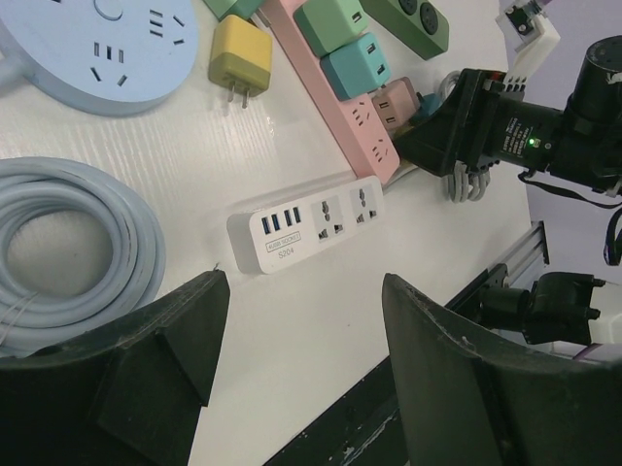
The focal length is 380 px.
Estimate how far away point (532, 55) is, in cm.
32.9
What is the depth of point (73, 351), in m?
0.07
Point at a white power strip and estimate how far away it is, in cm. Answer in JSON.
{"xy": [273, 238], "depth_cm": 28.7}
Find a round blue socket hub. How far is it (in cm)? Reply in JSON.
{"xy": [109, 57], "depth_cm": 21.4}
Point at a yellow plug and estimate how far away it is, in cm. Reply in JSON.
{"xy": [240, 62], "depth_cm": 27.4}
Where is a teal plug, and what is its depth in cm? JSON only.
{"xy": [357, 70], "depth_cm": 30.6}
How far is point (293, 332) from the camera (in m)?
0.34
